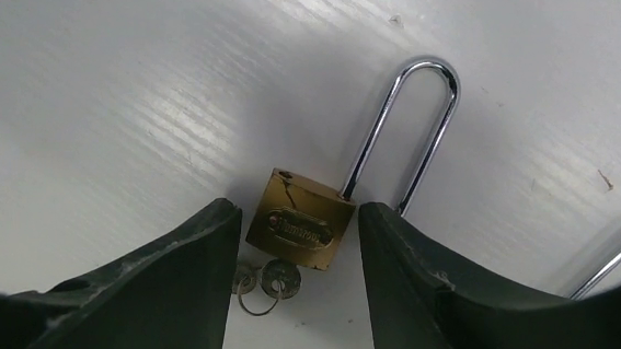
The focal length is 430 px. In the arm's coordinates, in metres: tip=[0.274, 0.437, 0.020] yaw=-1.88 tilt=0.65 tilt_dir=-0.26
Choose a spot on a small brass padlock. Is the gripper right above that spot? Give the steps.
Small brass padlock: pixel (302, 217)
Where the gripper would land: (298, 210)
Offset right in the picture ≈ 0.001 m
Offset up in the picture ≈ 0.000 m
Picture right, in the arm's axes = (cos(yaw), sin(yaw)) = (cos(-1.88), sin(-1.88)) = (-0.304, -0.953)
Picture up, in the arm's axes = (-sin(yaw), cos(yaw)) = (0.953, -0.304)
Move = offset right * picture right + offset up * picture up = 0.001 * (-0.304, -0.953) + 0.000 * (0.953, -0.304) = (0.000, -0.001) m
New position = tip + move = (0.274, 0.437) + (0.000, -0.001) = (0.274, 0.436) m
Length of the move = sqrt(0.000^2 + (-0.001)^2) = 0.001 m
Lined up (within 0.02 m)? 0.001 < 0.02, so yes
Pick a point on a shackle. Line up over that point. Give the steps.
Shackle: pixel (422, 64)
Where the gripper would land: (298, 210)
Offset right in the picture ≈ 0.040 m
Offset up in the picture ≈ 0.049 m
Picture right, in the arm's axes = (cos(yaw), sin(yaw)) = (cos(-1.88), sin(-1.88)) = (-0.304, -0.953)
Picture up, in the arm's axes = (-sin(yaw), cos(yaw)) = (0.953, -0.304)
Move = offset right * picture right + offset up * picture up = 0.040 * (-0.304, -0.953) + 0.049 * (0.953, -0.304) = (0.035, -0.053) m
New position = tip + move = (0.274, 0.437) + (0.035, -0.053) = (0.309, 0.384) m
Length of the move = sqrt(0.035^2 + (-0.053)^2) = 0.064 m
Lined up before the move (within 0.02 m)? 0.064 >= 0.02, so no
